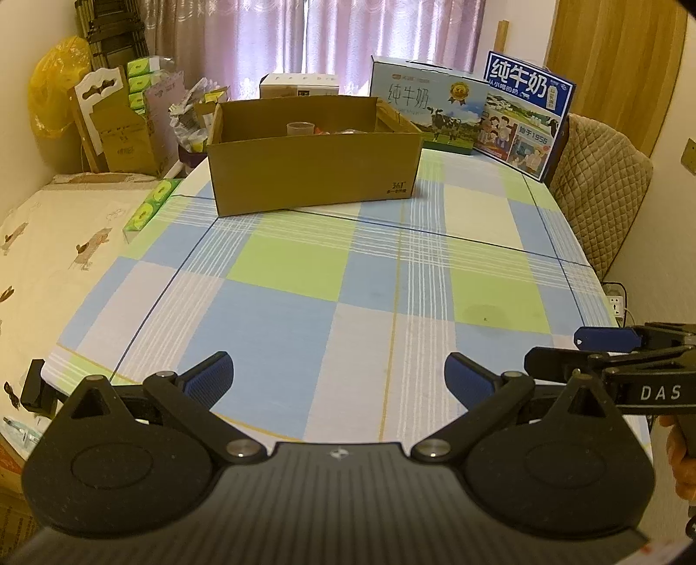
Input: camera to the open cardboard box at (313, 174) distance pls
In cm, please. Roughly is fine.
Output: 47
Input: Of the checked tablecloth at (348, 270) and point (382, 85), which lies nearer to the camera?
Output: checked tablecloth at (348, 270)
Input: What is the depth value of point (354, 189)? In cm, please. Roughly is fine.
Output: 51
Input: With point (209, 267) as zero, what's the depth of point (547, 255)? In cm, please. Roughly is fine.
Output: 7
Input: What distance is point (372, 186) from the camera at? In cm, please. Roughly is fine.
Output: 51
Input: Measure how far point (372, 186) and point (113, 67) are from each other. In cm, please. Roughly is fine.
Output: 171
Input: Check whether point (113, 67) lies at a greater depth than point (189, 194).
Output: yes
